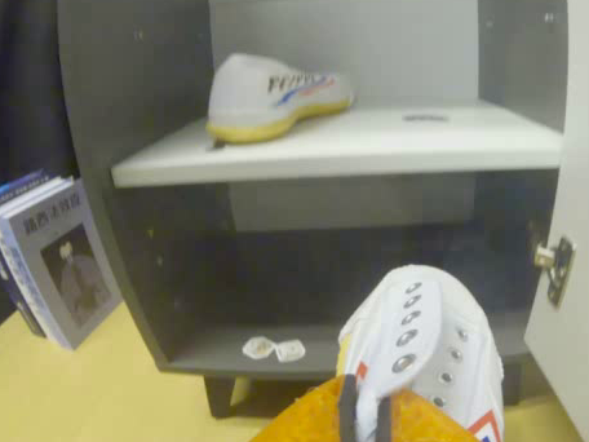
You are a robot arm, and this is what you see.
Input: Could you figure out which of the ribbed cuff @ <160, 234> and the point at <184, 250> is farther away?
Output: The camera can't see the ribbed cuff from here.
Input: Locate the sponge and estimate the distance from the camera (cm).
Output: I don't see a sponge.
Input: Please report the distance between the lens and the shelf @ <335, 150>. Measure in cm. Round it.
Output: 28 cm
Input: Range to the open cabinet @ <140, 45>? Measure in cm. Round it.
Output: 32 cm
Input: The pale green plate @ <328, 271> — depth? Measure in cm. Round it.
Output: I don't see any pale green plate in this image.
